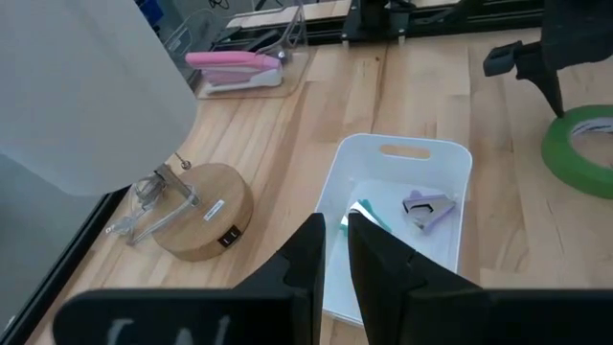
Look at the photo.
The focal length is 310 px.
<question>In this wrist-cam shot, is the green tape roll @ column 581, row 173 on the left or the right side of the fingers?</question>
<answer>Right.</answer>
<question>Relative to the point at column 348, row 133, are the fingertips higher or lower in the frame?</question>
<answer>The fingertips are lower in the frame.</answer>
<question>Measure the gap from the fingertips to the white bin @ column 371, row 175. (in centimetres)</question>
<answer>It's 30.2 centimetres.</answer>
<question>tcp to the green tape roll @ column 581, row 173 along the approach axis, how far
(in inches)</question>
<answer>Something like 8.6 inches.</answer>
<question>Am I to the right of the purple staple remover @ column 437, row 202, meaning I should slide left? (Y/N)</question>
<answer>N</answer>
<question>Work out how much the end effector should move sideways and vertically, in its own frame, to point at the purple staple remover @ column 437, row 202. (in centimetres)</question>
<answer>Shift 13.7 centimetres to the right and 9.7 centimetres down.</answer>
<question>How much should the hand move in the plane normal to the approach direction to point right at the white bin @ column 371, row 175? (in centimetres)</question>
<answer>The alignment correction needed for the white bin @ column 371, row 175 in the gripper's frame is 6.9 centimetres to the right and 8.3 centimetres down.</answer>
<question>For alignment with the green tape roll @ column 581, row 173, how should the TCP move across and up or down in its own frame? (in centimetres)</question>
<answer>To line the gripper up with the green tape roll @ column 581, row 173 in its own frame, it should move 28.5 centimetres to the right and 5.7 centimetres down.</answer>
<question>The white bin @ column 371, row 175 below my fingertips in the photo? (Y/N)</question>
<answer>N.</answer>
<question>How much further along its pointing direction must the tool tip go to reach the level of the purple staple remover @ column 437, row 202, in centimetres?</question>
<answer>Looks like 23.1 centimetres.</answer>
